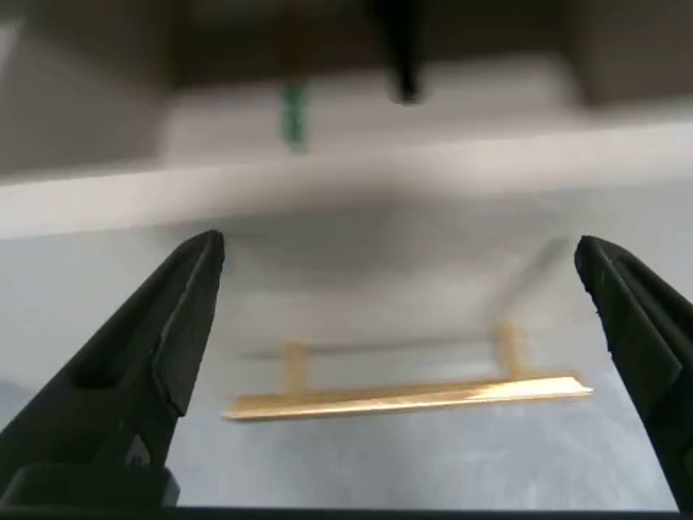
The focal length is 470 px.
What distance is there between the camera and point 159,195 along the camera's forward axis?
12.9 centimetres

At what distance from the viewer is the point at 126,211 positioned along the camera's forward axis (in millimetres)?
129

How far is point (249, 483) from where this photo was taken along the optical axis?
23.98 inches

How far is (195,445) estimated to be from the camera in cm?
63.3

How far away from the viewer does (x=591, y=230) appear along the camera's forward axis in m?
0.13

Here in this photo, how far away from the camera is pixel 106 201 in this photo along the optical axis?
0.13 meters

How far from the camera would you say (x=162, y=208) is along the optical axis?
0.420 ft

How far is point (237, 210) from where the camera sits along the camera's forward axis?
12.5cm

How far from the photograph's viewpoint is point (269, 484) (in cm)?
60.5
